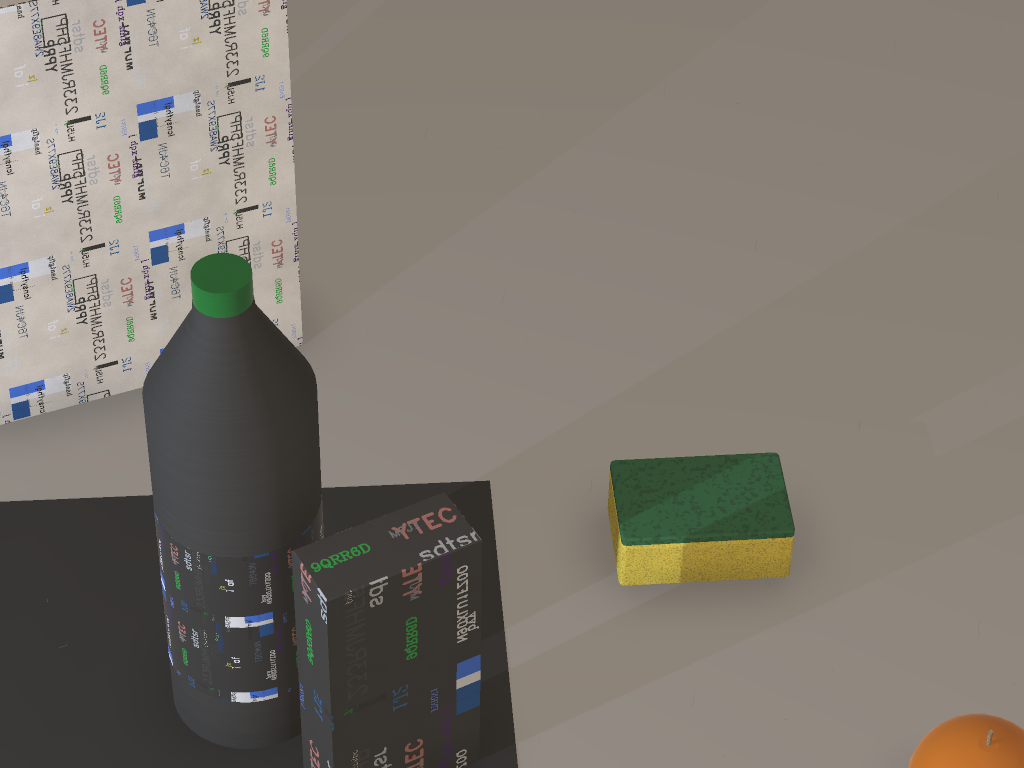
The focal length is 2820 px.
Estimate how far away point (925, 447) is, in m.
1.734
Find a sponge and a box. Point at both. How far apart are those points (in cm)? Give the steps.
Sponge: pixel (700, 518), depth ≈ 163.1 cm
Box: pixel (391, 641), depth ≈ 144.4 cm
Offset across the image ≈ 17.9 cm
Depth offset = 163.1 - 144.4 = 18.7 cm
Distance = √(offset across the image² + depth offset²) = √(17.9² + 18.7²) = 25.9 cm
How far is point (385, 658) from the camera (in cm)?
145.1
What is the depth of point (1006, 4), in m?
2.067
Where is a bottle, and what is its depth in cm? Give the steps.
Pixel: (232, 507)
Opposite edges: (154, 509), (321, 492)
Span in pixels = √((321 - 154)² + (509 - 492)²) = 168 px
Real span ≈ 8.6 cm
Depth = focal length × real span / span in pixels = 2820 × 8.6 / 168 = 144.4 cm
